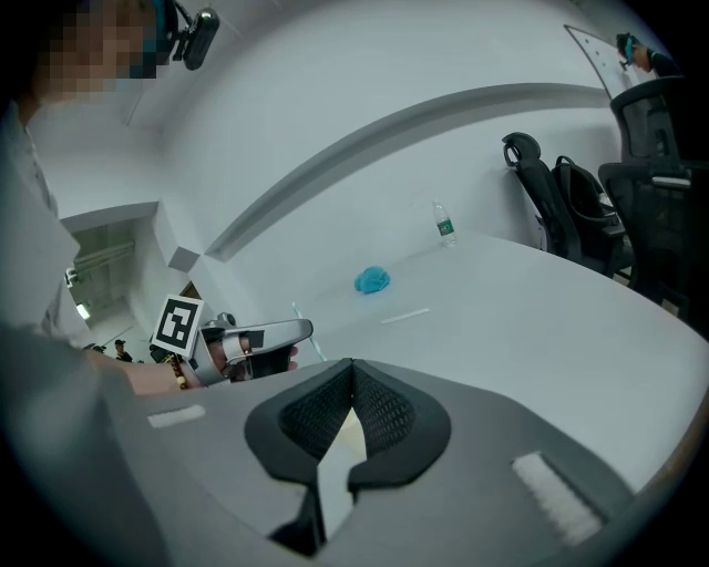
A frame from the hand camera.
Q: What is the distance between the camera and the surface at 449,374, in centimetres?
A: 22 centimetres
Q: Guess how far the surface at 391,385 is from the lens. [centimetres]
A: 7 centimetres
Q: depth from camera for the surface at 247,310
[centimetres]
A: 138 centimetres
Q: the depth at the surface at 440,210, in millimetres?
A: 669 millimetres
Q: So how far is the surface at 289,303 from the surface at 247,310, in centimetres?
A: 47 centimetres
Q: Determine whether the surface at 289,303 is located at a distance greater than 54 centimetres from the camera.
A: Yes
